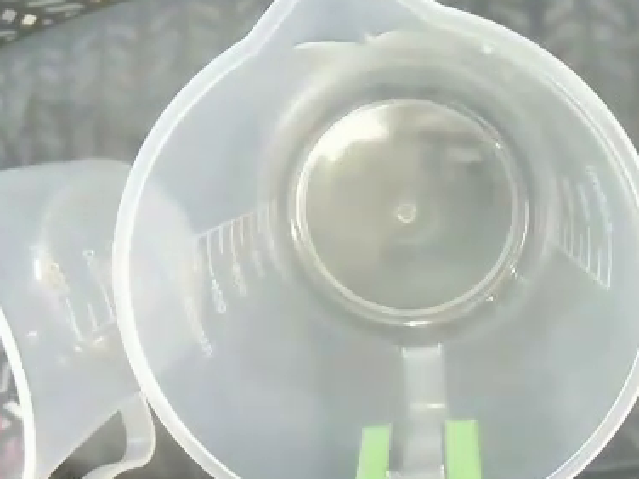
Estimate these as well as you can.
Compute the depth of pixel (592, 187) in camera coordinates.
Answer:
11.6 cm.
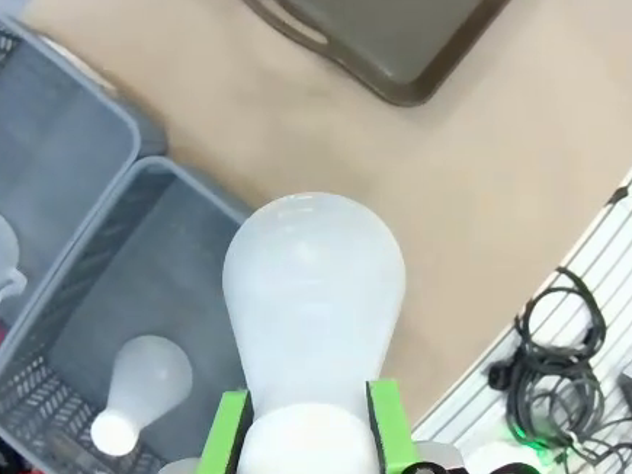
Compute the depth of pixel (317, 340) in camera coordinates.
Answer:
16.3 cm.
